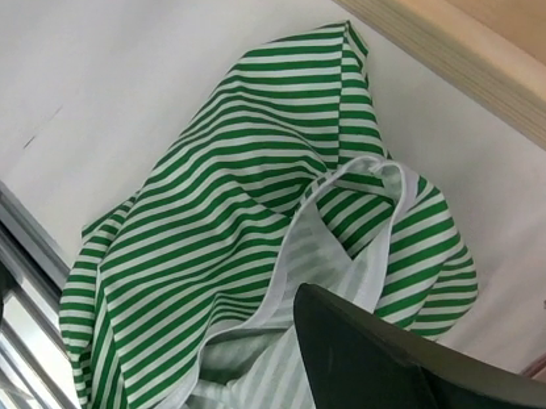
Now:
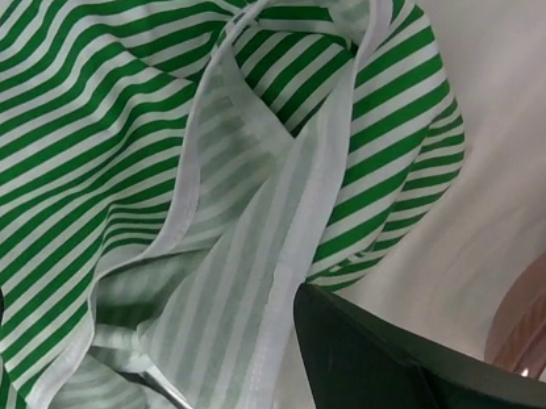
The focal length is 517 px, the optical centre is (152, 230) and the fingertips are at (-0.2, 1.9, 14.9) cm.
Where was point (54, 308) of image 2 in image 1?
[169, 360]
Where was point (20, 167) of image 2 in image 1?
[161, 259]
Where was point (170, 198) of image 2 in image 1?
[262, 292]
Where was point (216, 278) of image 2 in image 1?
[291, 348]
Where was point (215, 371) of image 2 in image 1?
out of view
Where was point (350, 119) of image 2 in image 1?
[388, 252]
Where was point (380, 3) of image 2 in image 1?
[409, 185]
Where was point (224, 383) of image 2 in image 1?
out of view
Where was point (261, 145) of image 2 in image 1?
[329, 263]
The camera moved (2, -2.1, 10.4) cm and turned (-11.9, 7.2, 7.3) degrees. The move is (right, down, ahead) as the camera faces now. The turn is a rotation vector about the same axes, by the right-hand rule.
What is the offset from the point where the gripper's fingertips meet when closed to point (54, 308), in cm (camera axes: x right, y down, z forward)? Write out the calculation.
In image 1: (169, 360)
Lens distortion: small
Corrected for the turn = (169, 360) rotated by (11.9, -7.2, -7.3) degrees = (114, 251)
Parallax in x = 114 − 54 = 60 px
Pixels from centre = 114 − 152 = -38 px
Depth = (focal length × move right − pixels from centre × move ahead) ÷ parallax = (517 × 2 − (-38) × 10.4) ÷ 60 = (1034 − (-395.2)) ÷ 60 = 1429.2 ÷ 60 = 23.8 cm
Right of the camera = (x − centre x) × depth ÷ focal length = (54 − 152) × 23.8 ÷ 517 = -4.5 cm
Down from the camera = (y − centre y) × depth ÷ focal length = (308 − 230) × 23.8 ÷ 517 = 3.6 cm
Offset = (right, down, depth) − fingertips = (-4.5, 3.6, 23.8) − (-0.2, 1.9, 14.9) = (-4.3, 1.7, 8.9) cm
Between the fingers? no
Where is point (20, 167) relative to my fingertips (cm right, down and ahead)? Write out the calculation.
In image 1: (161, 259)
Lens distortion: small
Corrected for the turn = (161, 259) rotated by (11.9, -7.2, -7.3) degrees = (92, 154)
Parallax in x = 92 − 20 = 72 px
Pixels from centre = 92 − 152 = -60 px
Depth = (focal length × move right − pixels from centre × move ahead) ÷ parallax = (517 × 2 − (-60) × 10.4) ÷ 72 = (1034 − (-624)) ÷ 72 = 1658 ÷ 72 = 23.0 cm
Right of the camera = (x − centre x) × depth ÷ focal length = (20 − 152) × 23.0 ÷ 517 = -5.9 cm
Down from the camera = (y − centre y) × depth ÷ focal length = (167 − 230) × 23.0 ÷ 517 = -2.8 cm
Offset = (right, down, depth) − fingertips = (-5.9, -2.8, 23.0) − (-0.2, 1.9, 14.9) = (-5.7, -4.7, 8.1) cm
Between the fingers? no
